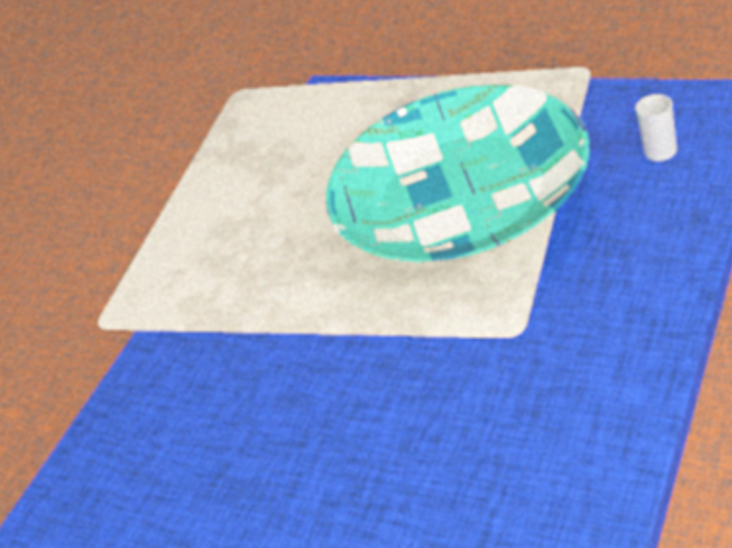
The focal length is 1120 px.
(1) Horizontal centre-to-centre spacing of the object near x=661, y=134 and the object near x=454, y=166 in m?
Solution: 0.185
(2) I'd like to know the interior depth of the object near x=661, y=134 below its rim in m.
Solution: 0.045
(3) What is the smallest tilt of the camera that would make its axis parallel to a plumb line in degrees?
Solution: 49
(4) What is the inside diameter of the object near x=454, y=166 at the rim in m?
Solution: 0.238
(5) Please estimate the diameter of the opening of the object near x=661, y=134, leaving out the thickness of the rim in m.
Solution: 0.028
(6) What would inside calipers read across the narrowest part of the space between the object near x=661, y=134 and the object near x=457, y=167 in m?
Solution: 0.047
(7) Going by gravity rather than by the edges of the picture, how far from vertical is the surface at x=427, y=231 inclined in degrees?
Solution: 90
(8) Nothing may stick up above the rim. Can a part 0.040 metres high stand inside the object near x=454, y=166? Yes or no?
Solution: No.
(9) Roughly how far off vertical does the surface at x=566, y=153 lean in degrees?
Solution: 58
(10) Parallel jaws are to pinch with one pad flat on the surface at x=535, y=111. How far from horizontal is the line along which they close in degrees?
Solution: 56
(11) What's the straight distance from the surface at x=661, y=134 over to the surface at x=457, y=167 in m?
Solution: 0.195
